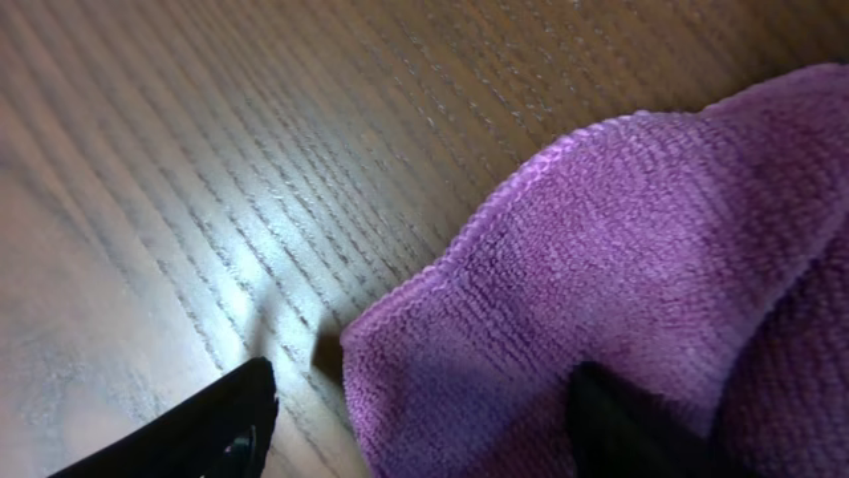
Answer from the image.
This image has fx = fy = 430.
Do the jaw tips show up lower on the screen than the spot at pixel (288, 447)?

No

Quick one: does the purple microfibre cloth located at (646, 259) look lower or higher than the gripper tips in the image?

Higher

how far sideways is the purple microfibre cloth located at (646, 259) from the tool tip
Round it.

Right: 5 cm

